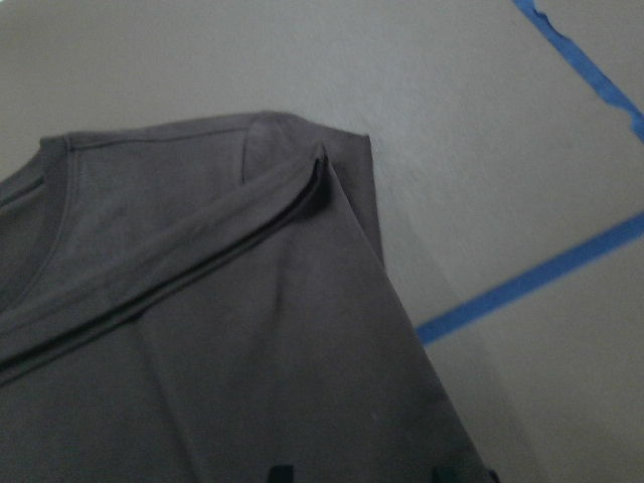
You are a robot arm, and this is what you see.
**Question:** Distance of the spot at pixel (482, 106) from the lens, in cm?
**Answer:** Approximately 25.5 centimetres

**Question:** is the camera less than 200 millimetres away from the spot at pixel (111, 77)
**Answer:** No

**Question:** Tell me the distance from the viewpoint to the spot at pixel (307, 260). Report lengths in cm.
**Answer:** Approximately 24.4 centimetres

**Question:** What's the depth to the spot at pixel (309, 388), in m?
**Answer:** Approximately 0.222 metres

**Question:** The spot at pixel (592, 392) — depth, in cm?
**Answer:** Approximately 19.8 centimetres

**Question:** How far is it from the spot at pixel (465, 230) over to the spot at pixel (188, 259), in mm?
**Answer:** Approximately 150 millimetres

